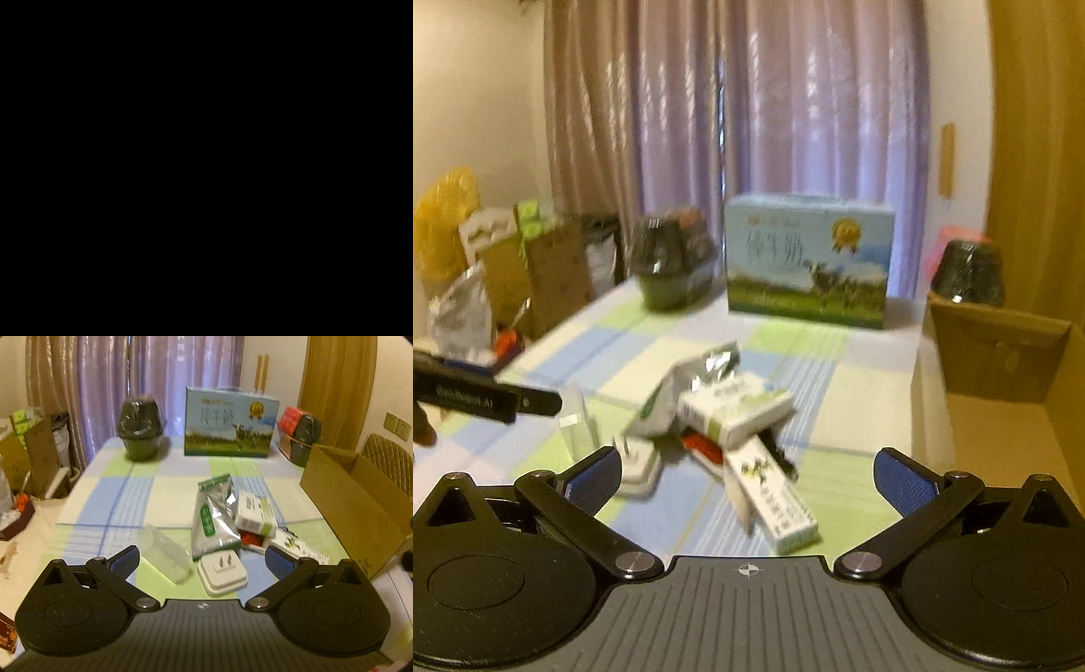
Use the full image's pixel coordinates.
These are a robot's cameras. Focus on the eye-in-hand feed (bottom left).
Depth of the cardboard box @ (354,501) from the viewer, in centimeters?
Looks like 30.4 centimeters.
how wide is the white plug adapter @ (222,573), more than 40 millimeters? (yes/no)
Yes.
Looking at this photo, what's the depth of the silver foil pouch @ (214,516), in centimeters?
It's roughly 32.7 centimeters from the lens.
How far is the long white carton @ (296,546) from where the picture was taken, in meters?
It's about 0.305 meters away.
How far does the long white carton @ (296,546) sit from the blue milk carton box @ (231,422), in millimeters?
About 385 millimeters apart.
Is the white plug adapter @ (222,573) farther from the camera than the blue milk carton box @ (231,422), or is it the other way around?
The blue milk carton box is more distant.
